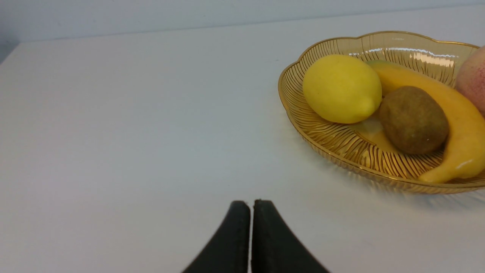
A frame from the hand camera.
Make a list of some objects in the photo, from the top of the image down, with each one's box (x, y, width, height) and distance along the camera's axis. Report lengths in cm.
1. gold bowl: [278, 31, 207, 163]; 33.1 cm
2. yellow lemon: [303, 55, 79, 69]; 32.6 cm
3. yellow banana: [368, 61, 117, 122]; 27.5 cm
4. brown kiwi: [379, 86, 70, 68]; 30.4 cm

